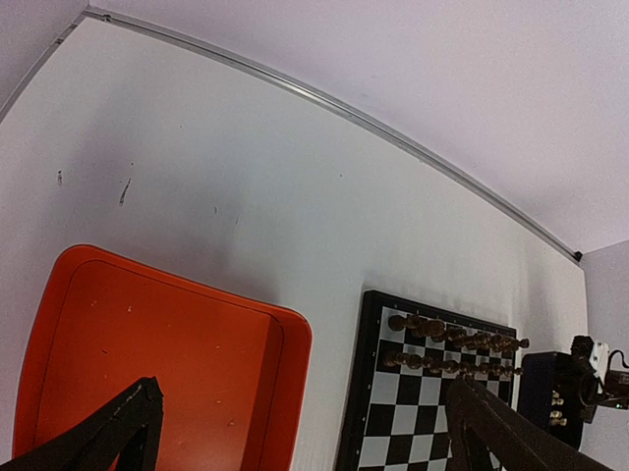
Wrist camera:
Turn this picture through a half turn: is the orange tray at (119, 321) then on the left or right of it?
right
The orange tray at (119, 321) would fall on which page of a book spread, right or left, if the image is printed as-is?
left
